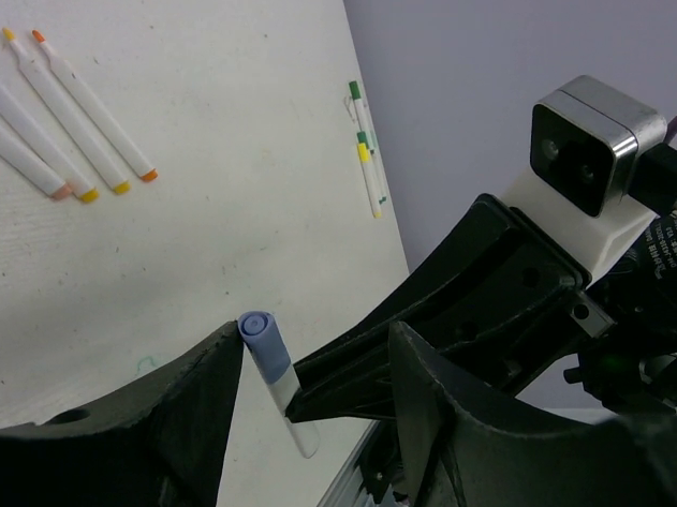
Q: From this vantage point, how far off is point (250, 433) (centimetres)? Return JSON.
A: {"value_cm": 37.1}
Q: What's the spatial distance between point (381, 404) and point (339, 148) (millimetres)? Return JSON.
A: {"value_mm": 484}
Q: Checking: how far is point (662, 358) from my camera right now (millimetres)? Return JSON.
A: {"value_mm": 250}
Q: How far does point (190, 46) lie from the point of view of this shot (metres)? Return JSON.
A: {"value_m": 0.384}
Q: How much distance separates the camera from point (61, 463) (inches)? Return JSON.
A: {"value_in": 1.9}
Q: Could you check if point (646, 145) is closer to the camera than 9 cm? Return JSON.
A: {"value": false}
